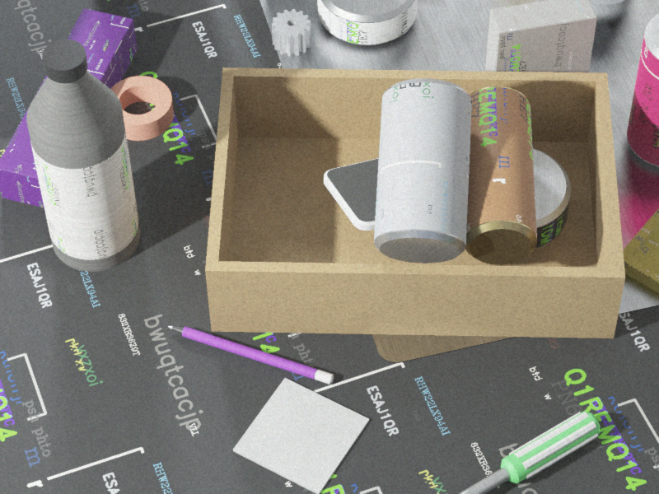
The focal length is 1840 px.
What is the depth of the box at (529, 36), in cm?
147.2
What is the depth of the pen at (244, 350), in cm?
141.2
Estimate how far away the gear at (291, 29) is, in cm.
158.3
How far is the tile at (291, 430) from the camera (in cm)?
134.7
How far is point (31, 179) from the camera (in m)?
1.431
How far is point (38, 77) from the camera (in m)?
1.543
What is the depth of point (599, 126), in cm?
140.8
